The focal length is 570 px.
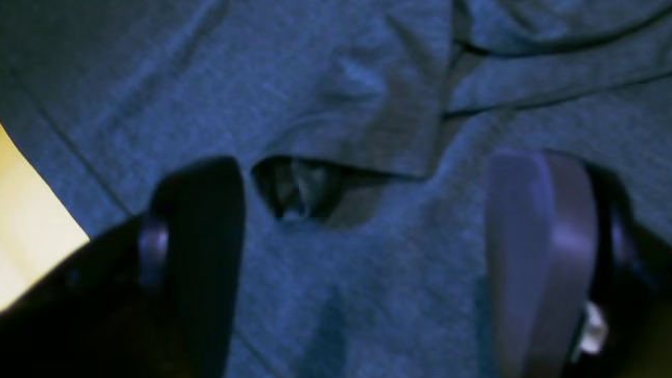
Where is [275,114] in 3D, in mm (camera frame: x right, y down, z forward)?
(-28, -35, 273)

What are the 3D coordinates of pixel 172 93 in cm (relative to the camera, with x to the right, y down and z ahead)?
(-8.2, -4.8, 29.6)

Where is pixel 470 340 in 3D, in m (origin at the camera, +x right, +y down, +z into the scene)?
(0.051, 0.058, 0.211)

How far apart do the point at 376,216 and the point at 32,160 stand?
18.9 cm

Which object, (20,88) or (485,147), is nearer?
(485,147)

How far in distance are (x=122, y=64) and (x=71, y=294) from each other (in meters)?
0.264

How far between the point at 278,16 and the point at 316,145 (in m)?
0.089

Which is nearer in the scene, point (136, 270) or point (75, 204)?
point (136, 270)

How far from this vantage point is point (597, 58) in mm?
230

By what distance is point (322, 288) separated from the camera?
0.235 meters

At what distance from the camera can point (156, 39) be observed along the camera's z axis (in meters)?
0.311

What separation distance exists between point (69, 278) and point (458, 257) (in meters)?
0.169

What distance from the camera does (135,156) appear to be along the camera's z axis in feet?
0.949

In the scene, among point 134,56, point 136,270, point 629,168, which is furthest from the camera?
point 134,56

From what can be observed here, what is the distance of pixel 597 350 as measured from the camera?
80 mm

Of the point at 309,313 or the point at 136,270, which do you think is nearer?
the point at 136,270

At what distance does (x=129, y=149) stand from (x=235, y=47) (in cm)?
7.4

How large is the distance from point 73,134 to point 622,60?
0.266 metres

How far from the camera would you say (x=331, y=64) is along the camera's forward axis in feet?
0.896

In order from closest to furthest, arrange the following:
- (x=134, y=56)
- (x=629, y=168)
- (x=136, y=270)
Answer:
(x=136, y=270) < (x=629, y=168) < (x=134, y=56)

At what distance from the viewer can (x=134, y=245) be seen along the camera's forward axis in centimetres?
8.3

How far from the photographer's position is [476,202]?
226mm

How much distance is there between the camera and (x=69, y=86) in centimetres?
31.7
